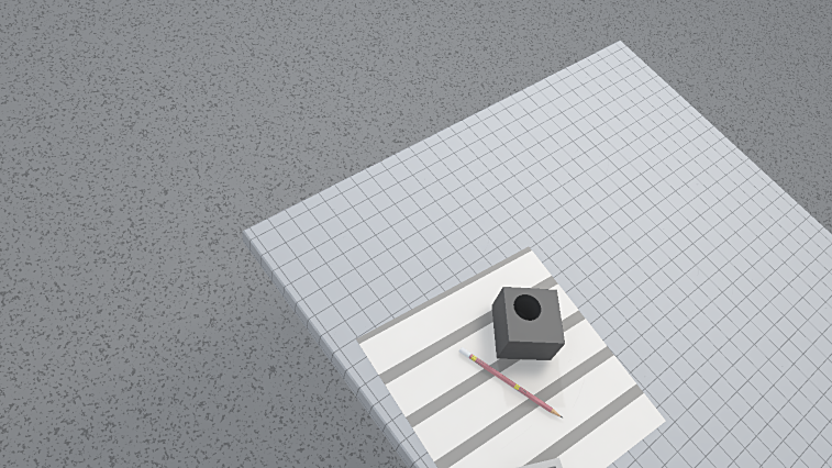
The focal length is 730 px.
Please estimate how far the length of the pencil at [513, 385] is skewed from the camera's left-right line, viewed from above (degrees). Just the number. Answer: 33
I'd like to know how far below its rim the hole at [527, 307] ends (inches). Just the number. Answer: 2
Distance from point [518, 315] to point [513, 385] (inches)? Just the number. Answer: 3
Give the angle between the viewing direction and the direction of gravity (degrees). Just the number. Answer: 33
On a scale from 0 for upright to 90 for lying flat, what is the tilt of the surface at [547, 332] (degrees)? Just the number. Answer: 90
